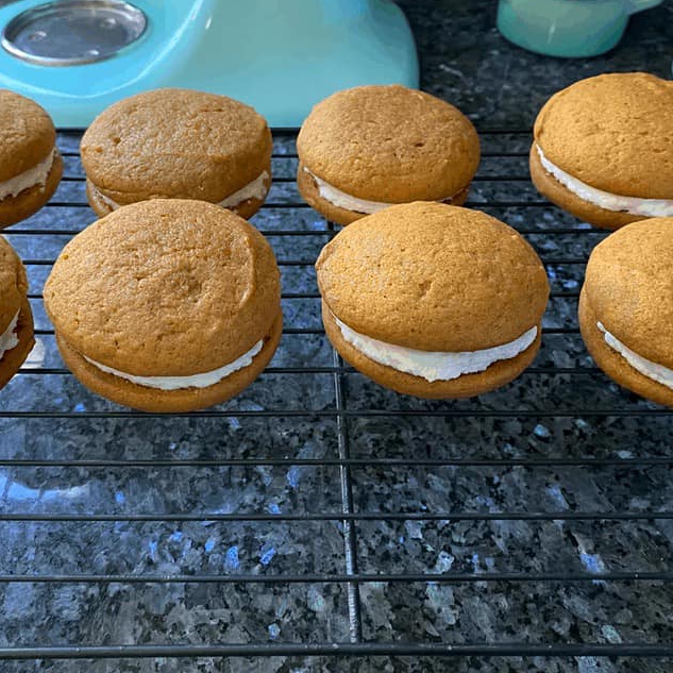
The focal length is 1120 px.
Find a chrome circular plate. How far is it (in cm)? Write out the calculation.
Pixel: (73, 31)
Endpoints: (2, 40), (147, 20)
Size in the image = sqrt((147 - 2)^2 + (40 - 20)^2) = 146 px
True size ≈ 9.1 cm
Depth = focal length * true size / size in the image = 1120 * 9.1 / 146 = 69.8 cm
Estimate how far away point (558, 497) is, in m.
0.512
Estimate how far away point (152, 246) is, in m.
0.525
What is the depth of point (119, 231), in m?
0.533
